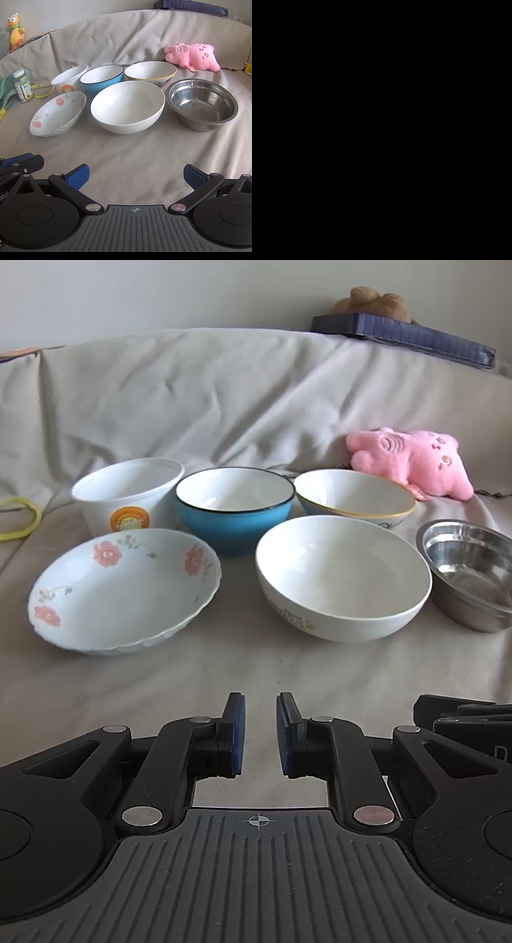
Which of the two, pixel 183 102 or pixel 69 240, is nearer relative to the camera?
pixel 69 240

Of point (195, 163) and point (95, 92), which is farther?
point (95, 92)

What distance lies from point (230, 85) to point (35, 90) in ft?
3.058

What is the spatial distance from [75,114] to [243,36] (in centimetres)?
88.8

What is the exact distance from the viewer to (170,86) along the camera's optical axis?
12.96 inches

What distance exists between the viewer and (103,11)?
0.674 meters

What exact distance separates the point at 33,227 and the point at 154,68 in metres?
0.492

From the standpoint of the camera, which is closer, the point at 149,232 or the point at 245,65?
the point at 149,232

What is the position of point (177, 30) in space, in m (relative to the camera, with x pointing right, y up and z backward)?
(0.230, 0.450, -0.536)

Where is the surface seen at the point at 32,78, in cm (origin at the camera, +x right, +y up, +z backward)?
(-57.8, 29.4, -71.8)

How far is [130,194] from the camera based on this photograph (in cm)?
22.5

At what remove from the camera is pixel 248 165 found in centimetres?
21.1

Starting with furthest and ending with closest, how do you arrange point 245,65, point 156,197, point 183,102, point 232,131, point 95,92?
point 245,65 → point 95,92 → point 183,102 → point 232,131 → point 156,197

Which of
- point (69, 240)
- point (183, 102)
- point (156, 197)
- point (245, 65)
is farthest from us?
point (245, 65)

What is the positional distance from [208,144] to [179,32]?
1.832 ft

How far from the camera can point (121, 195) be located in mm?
226

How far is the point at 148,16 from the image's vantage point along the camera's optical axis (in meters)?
0.509

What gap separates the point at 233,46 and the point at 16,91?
113.9cm

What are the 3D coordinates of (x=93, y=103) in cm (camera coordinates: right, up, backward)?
(-7.5, 5.0, -32.2)

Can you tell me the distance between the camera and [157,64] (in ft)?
1.471

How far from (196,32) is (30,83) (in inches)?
38.19

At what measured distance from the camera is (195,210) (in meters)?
0.049

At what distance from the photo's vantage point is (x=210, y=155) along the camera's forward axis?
24.6 cm
